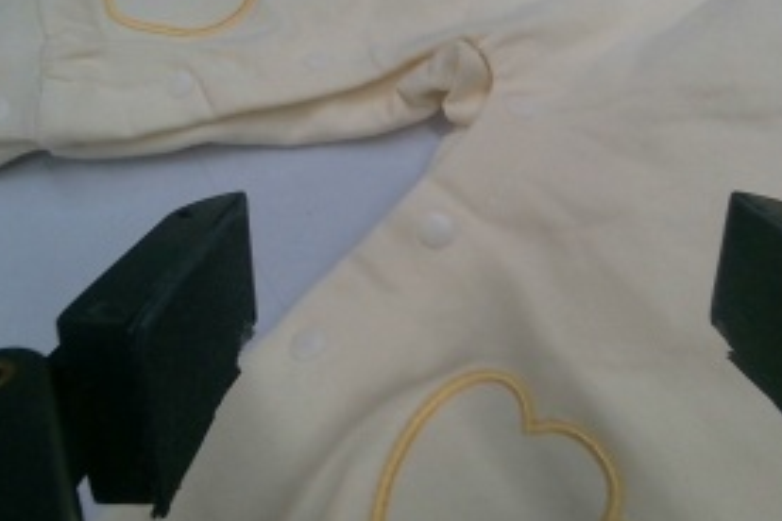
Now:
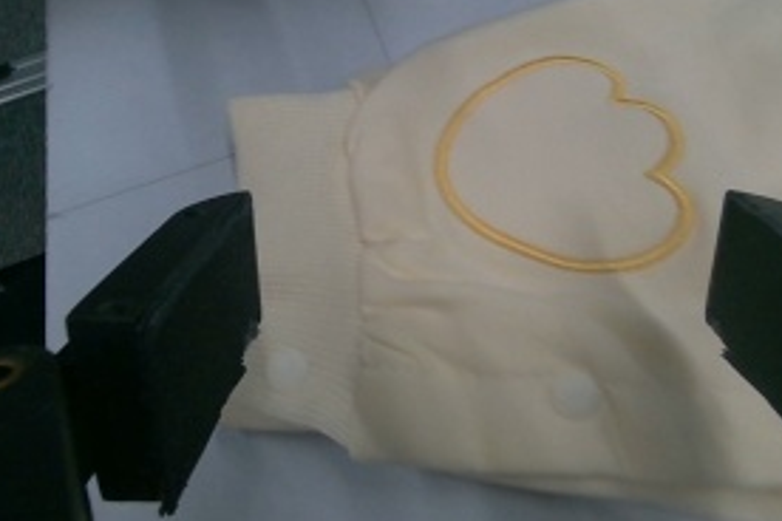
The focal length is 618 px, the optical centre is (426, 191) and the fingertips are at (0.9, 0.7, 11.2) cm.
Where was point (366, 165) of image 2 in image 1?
out of view
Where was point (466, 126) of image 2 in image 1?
out of view
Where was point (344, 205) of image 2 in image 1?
[33, 22]
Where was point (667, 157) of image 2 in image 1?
out of view
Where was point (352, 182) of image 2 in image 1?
[39, 10]
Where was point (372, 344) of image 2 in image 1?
[50, 80]
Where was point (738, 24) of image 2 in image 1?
out of view
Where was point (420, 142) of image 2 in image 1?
out of view
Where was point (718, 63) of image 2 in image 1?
out of view
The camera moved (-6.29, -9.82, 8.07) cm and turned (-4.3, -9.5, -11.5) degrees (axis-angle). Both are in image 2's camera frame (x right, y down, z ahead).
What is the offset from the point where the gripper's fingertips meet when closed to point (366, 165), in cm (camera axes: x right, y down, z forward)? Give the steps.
Same point in image 1: out of view, so can't triangulate
Depth ≈ 14.4 cm
Right of the camera = (x − centre x) × depth ÷ focal length = (366 − 426) × 14.4 ÷ 618 = -1.4 cm
Down from the camera = (y − centre y) × depth ÷ focal length = (165 − 191) × 14.4 ÷ 618 = -0.6 cm
Offset = (right, down, depth) − fingertips = (-1.4, -0.6, 14.4) − (0.9, 0.7, 11.2) = (-2.3, -1.3, 3.2) cm
If I closed now, would that point be between the fingertips? no
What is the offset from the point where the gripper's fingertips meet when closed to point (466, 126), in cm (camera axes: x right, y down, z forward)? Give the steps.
Same point in image 1: out of view, so can't triangulate
Depth ≈ 15.2 cm
Right of the camera = (x − centre x) × depth ÷ focal length = (466 − 426) × 15.2 ÷ 618 = 1.0 cm
Down from the camera = (y − centre y) × depth ÷ focal length = (126 − 191) × 15.2 ÷ 618 = -1.6 cm
Offset = (right, down, depth) − fingertips = (1.0, -1.6, 15.2) − (0.9, 0.7, 11.2) = (0.1, -2.3, 4.0) cm
If I closed now, would that point be between the fingertips? no
